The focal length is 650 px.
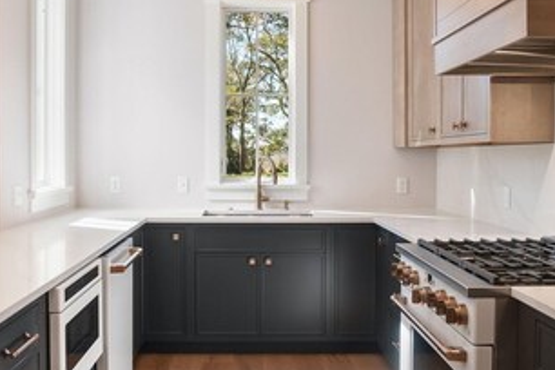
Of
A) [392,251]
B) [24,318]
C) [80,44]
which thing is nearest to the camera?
[24,318]

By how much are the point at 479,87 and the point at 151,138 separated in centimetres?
227

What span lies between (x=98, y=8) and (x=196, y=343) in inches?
90.9

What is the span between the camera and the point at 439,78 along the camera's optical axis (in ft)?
11.5

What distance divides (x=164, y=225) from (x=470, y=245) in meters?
1.88

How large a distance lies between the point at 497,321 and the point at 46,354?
1.39 metres

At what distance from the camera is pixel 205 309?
12.8ft

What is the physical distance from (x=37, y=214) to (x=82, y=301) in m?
1.40

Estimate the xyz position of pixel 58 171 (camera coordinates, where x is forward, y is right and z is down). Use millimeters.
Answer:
(4063, -1393, -86)

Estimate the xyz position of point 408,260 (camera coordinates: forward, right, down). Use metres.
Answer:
(2.72, 0.54, 0.31)

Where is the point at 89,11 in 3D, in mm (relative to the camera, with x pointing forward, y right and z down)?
(4323, -1271, -1169)

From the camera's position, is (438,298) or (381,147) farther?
(381,147)

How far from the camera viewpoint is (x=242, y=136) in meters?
4.51

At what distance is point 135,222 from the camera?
358cm

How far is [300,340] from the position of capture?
3948 mm

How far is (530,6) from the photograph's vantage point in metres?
1.93

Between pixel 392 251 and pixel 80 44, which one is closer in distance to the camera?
pixel 392 251

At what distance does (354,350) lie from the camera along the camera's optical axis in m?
4.01

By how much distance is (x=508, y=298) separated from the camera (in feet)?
6.41

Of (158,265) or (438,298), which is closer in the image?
(438,298)

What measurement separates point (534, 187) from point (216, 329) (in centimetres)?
196

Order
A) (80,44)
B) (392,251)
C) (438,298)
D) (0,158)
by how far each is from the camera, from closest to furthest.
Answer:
(438,298)
(0,158)
(392,251)
(80,44)

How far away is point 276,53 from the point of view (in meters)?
4.51
